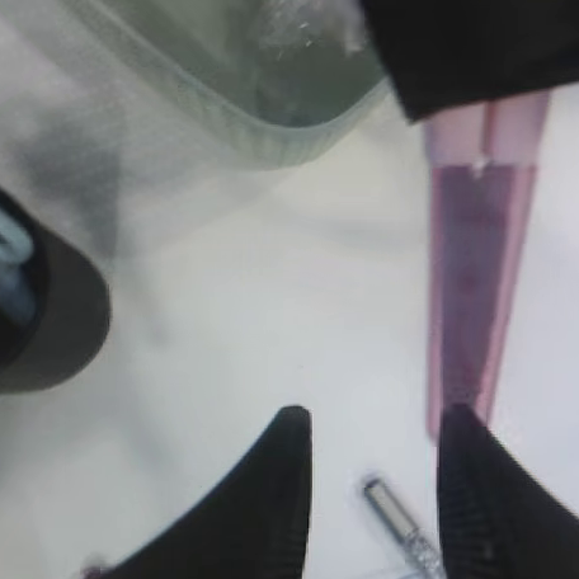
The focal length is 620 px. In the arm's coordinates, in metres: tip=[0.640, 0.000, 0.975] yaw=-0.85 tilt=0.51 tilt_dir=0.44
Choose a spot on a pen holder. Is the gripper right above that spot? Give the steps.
Pen holder: at (36, 367)
Where the gripper would land: (309, 392)
Offset right in the image ≈ -0.108 m
Offset up in the image ≈ 0.014 m
Image right, in the arm's axes = (cos(yaw), sin(yaw)) = (cos(-0.85), sin(-0.85)) = (0.660, -0.751)
Image up, in the arm's axes = (-sin(yaw), cos(yaw)) = (0.751, 0.660)
Move = offset right × image right + offset up × image up = -0.108 × (0.660, -0.751) + 0.014 × (0.751, 0.660) = (-0.061, 0.090) m
New position = tip + move = (0.640, 0.000) + (-0.061, 0.090) = (0.579, 0.090) m
Length of the move = √((-0.061)² + 0.090²) = 0.109 m
Lined up (within 0.02 m)? 0.109 ≥ 0.02, so no
